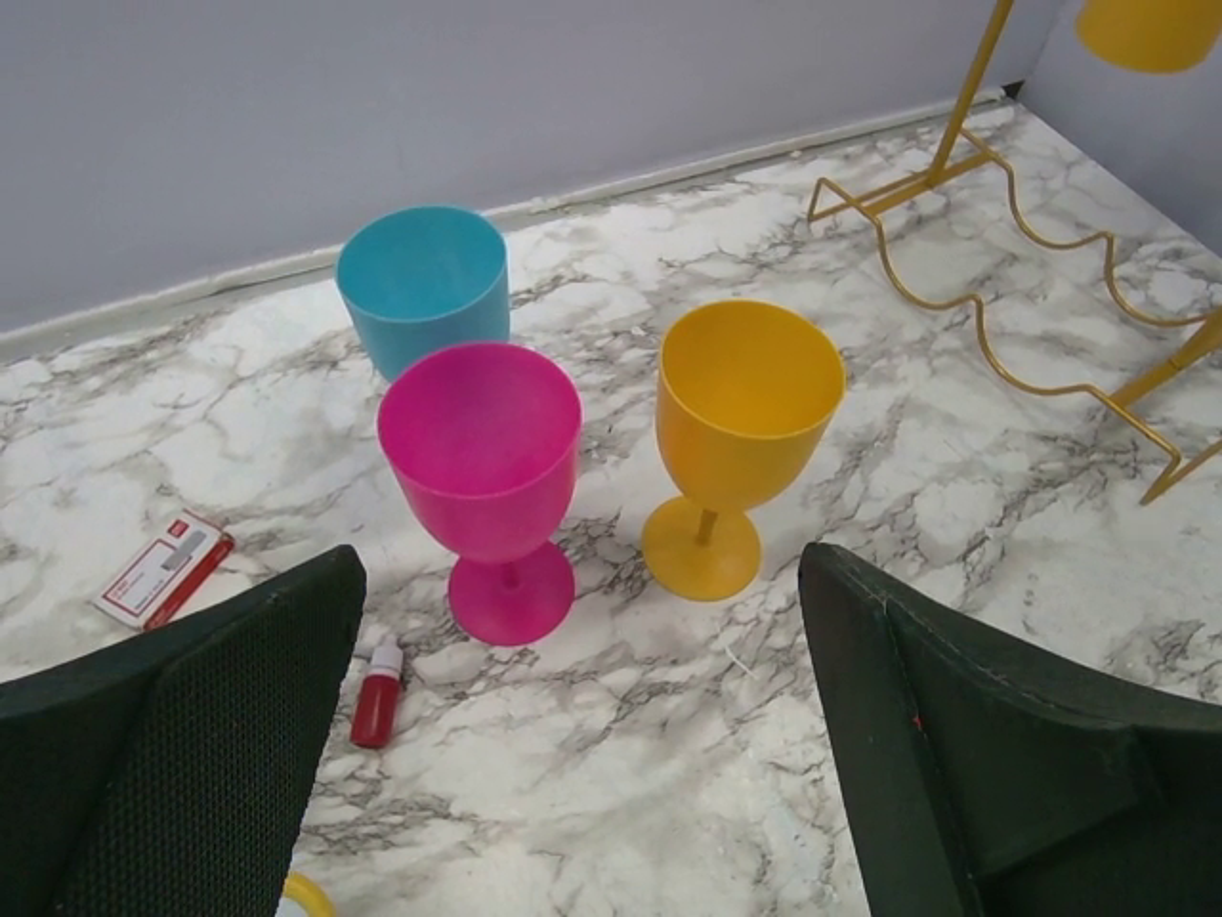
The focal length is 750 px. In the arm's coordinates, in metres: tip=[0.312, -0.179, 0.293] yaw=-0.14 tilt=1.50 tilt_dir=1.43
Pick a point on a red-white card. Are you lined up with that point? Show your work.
Red-white card: at (161, 572)
Where the gripper would land, going straight down: (579, 832)
Gap right in the image ≈ -0.243 m
Gap up in the image ≈ 0.133 m
Image right, in the arm's axes = (cos(yaw), sin(yaw)) = (cos(-0.14), sin(-0.14)) = (0.990, -0.140)
Image up, in the arm's axes = (-sin(yaw), cos(yaw)) = (0.140, 0.990)
Move = gap right * image right + gap up * image up = -0.243 * (0.990, -0.140) + 0.133 * (0.140, 0.990) = (-0.222, 0.166) m
Goal = tip + move = (0.312, -0.179) + (-0.222, 0.166) = (0.090, -0.013) m
Length of the move = sqrt((-0.222)^2 + 0.166^2) = 0.277 m
Lined up (within 0.02 m)? 0.277 >= 0.02, so no
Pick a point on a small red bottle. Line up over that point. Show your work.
Small red bottle: at (379, 696)
Where the gripper would land, going straight down: (579, 832)
Gap right in the image ≈ -0.106 m
Gap up in the image ≈ 0.062 m
Image right, in the arm's axes = (cos(yaw), sin(yaw)) = (cos(-0.14), sin(-0.14)) = (0.990, -0.140)
Image up, in the arm's axes = (-sin(yaw), cos(yaw)) = (0.140, 0.990)
Move = gap right * image right + gap up * image up = -0.106 * (0.990, -0.140) + 0.062 * (0.140, 0.990) = (-0.096, 0.076) m
Goal = tip + move = (0.312, -0.179) + (-0.096, 0.076) = (0.216, -0.103) m
Length of the move = sqrt((-0.096)^2 + 0.076^2) = 0.122 m
Lined up before the move (within 0.02 m)? 0.122 >= 0.02, so no
